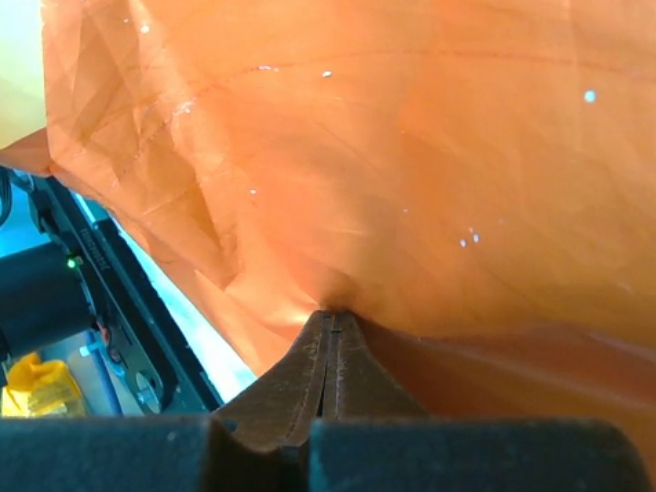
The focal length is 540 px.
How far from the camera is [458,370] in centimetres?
12.2

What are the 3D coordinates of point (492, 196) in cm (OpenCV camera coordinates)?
(3.0, -0.9, 9.8)

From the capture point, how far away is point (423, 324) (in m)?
0.122

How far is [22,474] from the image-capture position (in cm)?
3.3

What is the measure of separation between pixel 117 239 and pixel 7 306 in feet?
0.254

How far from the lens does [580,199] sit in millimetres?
86

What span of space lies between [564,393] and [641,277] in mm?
32

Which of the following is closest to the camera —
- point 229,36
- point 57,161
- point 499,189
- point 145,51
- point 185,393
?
point 499,189

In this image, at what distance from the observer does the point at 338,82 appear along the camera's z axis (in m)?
0.119

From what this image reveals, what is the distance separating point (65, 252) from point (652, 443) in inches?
13.52

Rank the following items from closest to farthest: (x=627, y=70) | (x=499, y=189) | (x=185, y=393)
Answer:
(x=627, y=70), (x=499, y=189), (x=185, y=393)

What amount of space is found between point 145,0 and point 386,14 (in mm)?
91

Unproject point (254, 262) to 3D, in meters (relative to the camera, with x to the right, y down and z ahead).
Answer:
(-0.022, 0.005, 0.165)

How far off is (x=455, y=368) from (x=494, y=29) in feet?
0.237

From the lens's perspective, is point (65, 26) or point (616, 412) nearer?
point (616, 412)

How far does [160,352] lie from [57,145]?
0.489ft

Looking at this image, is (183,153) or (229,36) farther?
(183,153)

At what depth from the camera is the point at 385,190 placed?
11.9cm

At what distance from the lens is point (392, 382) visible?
3.64 inches

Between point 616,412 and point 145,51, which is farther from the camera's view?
point 145,51

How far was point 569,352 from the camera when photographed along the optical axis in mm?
98

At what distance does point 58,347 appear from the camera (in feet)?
1.881

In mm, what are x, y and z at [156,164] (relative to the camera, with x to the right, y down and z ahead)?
(-57, -27, 182)
